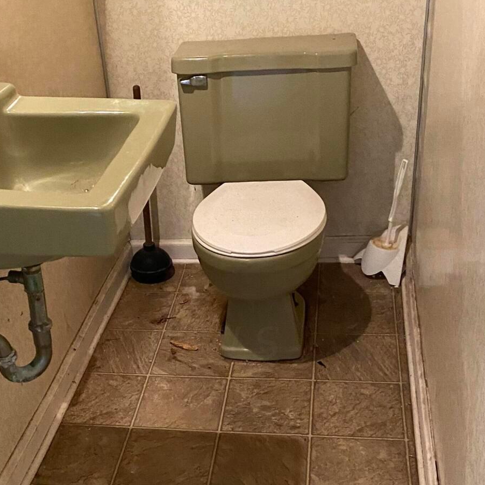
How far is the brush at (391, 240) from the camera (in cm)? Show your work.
Edge pixels: (407, 160), (386, 280)
Real size across the line of sight ≈ 38.6 cm
Size in the image = √((407 - 386)² + (280 - 160)²) = 122 px
Focal length ≈ 810 px
Distance = focal length · real size / size in the image = 810 · 38.6 / 122 = 256.3 cm
